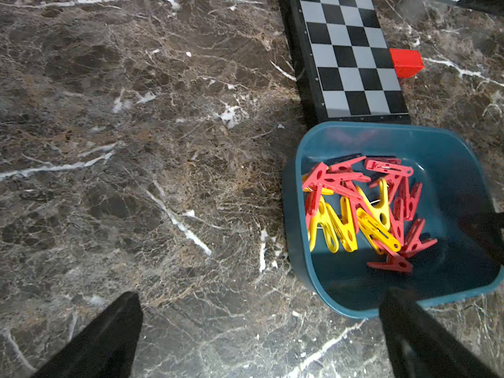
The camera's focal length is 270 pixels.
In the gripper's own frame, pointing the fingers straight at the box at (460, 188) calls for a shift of 252 millimeters right and 101 millimeters down.
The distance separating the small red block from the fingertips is 405 millimeters.
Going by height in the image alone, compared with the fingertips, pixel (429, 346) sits lower.
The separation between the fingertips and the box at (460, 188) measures 346 millimeters.
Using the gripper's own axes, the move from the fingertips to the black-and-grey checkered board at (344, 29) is 120 millimeters right, 60 millimeters up and 337 millimeters forward.
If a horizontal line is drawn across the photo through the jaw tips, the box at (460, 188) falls above it.
